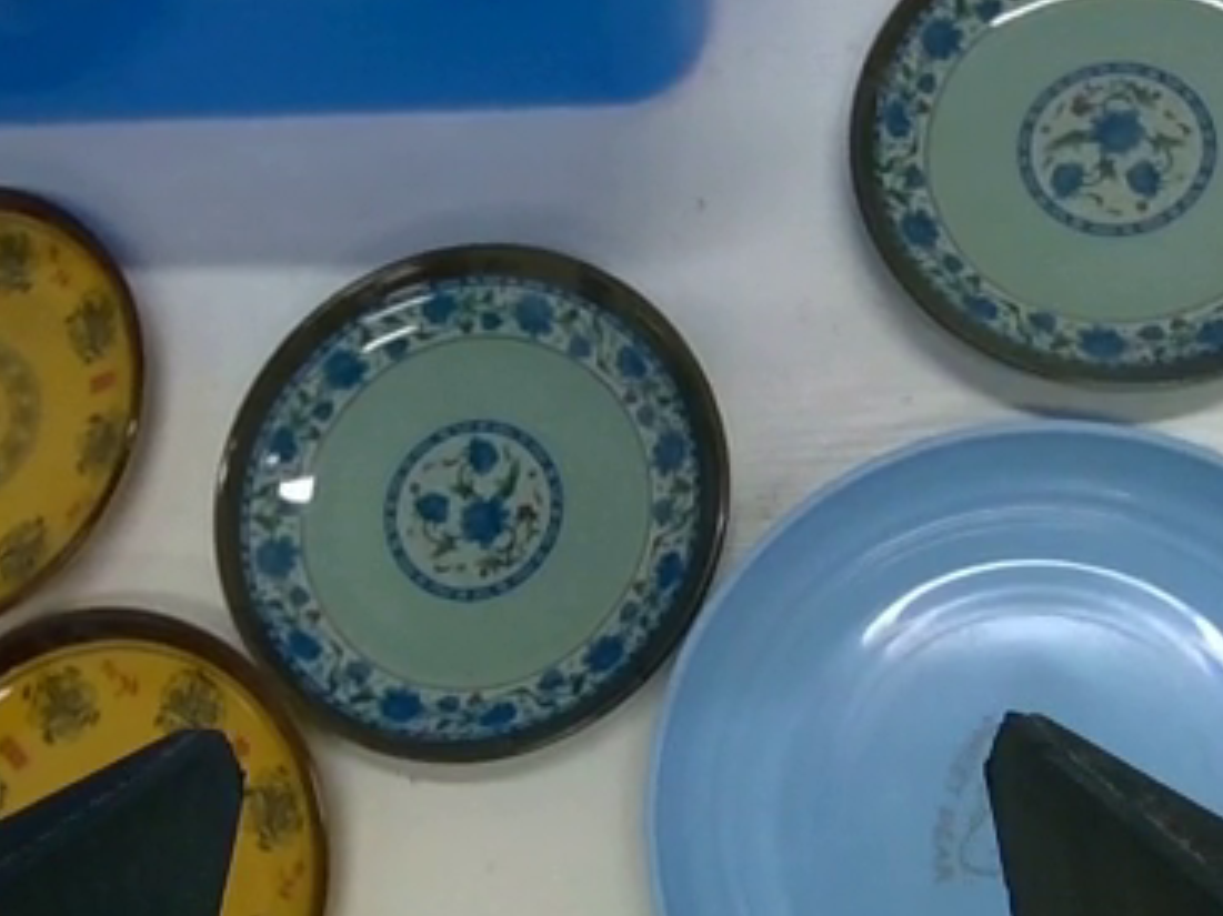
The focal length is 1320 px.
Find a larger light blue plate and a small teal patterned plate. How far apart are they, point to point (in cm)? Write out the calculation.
Larger light blue plate: at (1121, 584), depth ≈ 35.9 cm
Small teal patterned plate: at (468, 521), depth ≈ 39.4 cm
Difference across the image ≈ 18.4 cm
Depth difference = 39.4 - 35.9 = 3.5 cm
Distance = √(difference across the image² + depth difference²) = √(18.4² + 3.5²) = 18.7 cm
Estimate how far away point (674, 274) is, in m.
0.40
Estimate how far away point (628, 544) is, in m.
0.38
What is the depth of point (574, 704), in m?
0.37
